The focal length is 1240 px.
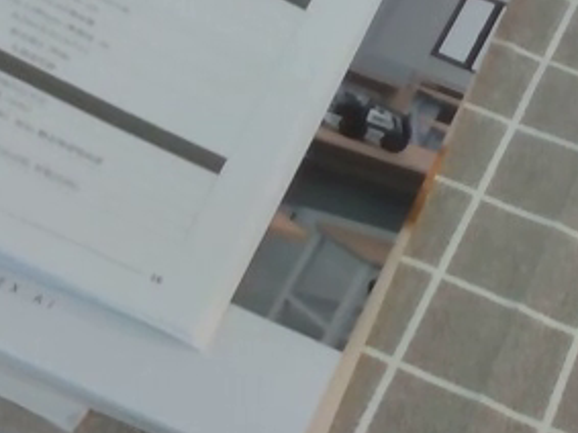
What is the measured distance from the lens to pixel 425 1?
0.468 meters

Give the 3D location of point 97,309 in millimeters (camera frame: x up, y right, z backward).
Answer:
(-27, -55, -356)

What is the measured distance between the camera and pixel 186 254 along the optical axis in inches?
14.54

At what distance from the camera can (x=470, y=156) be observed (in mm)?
432

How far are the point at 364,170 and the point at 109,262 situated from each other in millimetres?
95

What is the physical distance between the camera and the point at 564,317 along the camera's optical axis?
1.289ft

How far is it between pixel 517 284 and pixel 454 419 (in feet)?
0.190

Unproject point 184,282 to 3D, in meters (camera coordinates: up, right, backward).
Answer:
(-0.020, -0.031, -0.364)

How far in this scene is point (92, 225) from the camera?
36.7 cm

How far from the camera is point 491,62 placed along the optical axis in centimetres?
46.3

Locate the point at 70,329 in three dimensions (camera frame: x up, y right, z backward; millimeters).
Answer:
(-32, -62, -352)

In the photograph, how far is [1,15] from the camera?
1.328 ft

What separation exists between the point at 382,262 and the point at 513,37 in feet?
0.431

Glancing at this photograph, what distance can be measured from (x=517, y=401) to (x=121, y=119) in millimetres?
150

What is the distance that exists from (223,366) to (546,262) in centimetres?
12.0

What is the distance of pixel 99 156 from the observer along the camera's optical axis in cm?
38.2

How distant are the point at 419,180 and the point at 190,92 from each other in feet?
0.263

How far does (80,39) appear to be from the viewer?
1.335 feet
